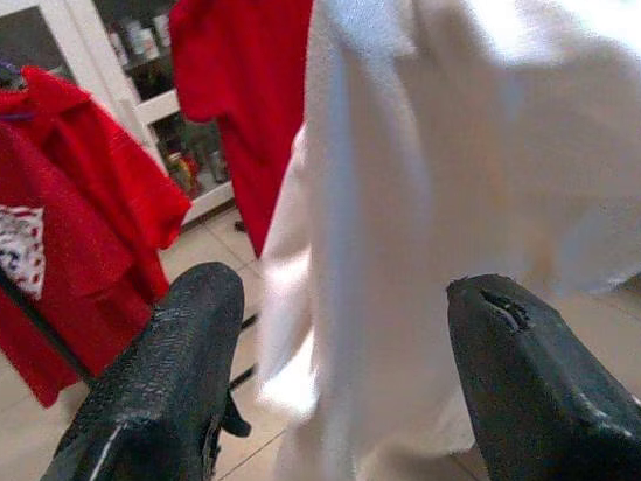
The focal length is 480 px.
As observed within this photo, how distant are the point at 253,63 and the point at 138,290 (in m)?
0.474

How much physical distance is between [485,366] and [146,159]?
0.683m

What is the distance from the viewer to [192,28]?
34.28 inches

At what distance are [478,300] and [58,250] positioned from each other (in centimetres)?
75.8

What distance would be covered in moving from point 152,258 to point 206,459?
2.427 ft

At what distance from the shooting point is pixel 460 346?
93 mm

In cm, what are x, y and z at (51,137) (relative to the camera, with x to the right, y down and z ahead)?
(-38.4, -14.8, 65.9)

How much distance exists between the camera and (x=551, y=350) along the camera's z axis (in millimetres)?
67

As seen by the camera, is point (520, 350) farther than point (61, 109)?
No

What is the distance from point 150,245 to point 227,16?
17.73 inches

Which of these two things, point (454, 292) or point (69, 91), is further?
point (69, 91)

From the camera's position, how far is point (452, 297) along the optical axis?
3.87 inches

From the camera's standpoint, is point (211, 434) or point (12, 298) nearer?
point (211, 434)

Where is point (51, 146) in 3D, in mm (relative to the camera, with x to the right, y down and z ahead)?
(-389, -136, 667)

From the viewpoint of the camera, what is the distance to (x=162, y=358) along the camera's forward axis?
6.4cm

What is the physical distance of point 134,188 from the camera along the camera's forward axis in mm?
705

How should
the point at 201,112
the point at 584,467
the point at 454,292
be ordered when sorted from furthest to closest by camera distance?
the point at 201,112 > the point at 454,292 > the point at 584,467

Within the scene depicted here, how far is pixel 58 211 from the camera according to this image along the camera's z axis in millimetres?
673

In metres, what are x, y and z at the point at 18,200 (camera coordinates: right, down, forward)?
(-0.442, -0.059, 0.669)

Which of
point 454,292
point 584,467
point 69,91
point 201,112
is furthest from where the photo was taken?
point 201,112

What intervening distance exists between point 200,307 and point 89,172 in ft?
2.253

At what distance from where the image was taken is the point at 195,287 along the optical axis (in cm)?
8.5

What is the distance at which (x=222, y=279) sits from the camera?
0.091 m
